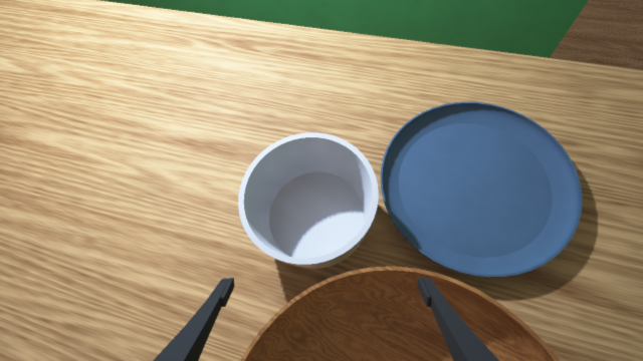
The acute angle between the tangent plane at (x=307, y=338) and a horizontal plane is 36 degrees.
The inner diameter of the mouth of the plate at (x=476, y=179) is 155 millimetres.
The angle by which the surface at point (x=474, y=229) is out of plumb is 90 degrees.
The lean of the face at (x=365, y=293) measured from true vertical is 43 degrees.
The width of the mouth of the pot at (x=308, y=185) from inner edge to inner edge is 96 millimetres.
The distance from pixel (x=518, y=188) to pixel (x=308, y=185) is 180 millimetres.
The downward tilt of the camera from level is 65 degrees.
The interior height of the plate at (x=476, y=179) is 11 millimetres.
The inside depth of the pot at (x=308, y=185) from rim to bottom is 52 millimetres.
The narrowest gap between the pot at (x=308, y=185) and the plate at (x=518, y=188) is 12 millimetres.
